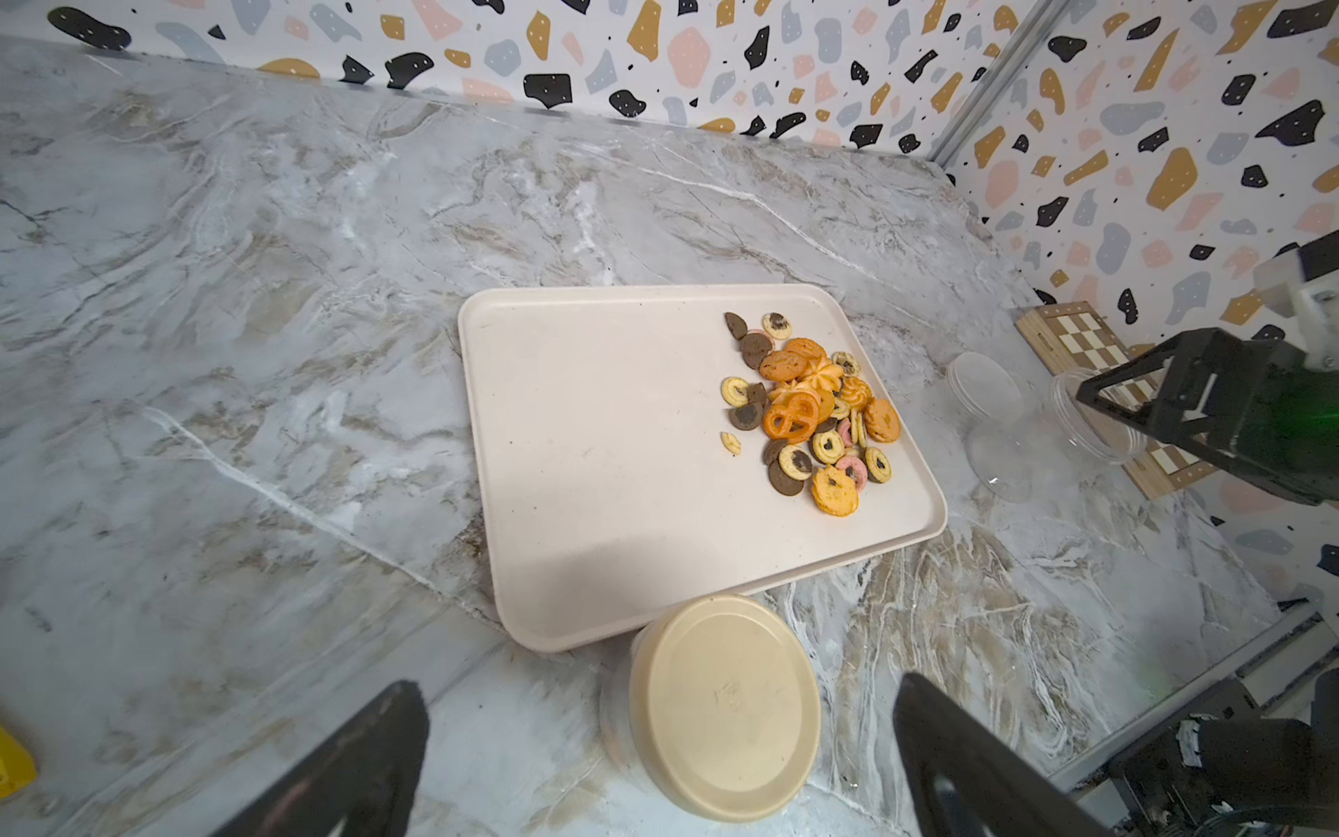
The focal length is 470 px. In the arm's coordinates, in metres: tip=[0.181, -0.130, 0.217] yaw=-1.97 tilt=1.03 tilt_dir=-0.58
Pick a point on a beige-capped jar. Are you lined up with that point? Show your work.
Beige-capped jar: at (725, 703)
Spot straight below the gripper: (554, 724)
Offset right in the image: about 0.058 m
Offset up in the image: about 0.005 m
Image right, in the arm's axes = (cos(yaw), sin(yaw)) = (cos(-1.97), sin(-1.97)) = (-0.389, -0.921)
Image up, in the arm's axes = (-sin(yaw), cos(yaw)) = (0.921, -0.389)
Move = offset right * image right + offset up * image up = 0.058 * (-0.389, -0.921) + 0.005 * (0.921, -0.389) = (-0.018, -0.055) m
New position = tip + move = (0.181, -0.130) + (-0.018, -0.055) = (0.163, -0.185) m
Length of the move = sqrt((-0.018)^2 + (-0.055)^2) = 0.058 m
Lined up (within 0.02 m)? 0.058 >= 0.02, so no
